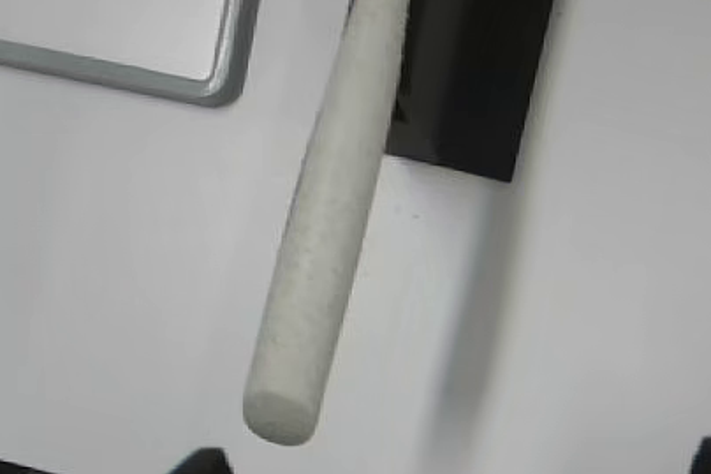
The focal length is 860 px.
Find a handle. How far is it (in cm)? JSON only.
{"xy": [321, 245], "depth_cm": 20.2}
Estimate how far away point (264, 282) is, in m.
0.352
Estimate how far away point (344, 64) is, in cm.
20.7
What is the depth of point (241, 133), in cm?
35.1
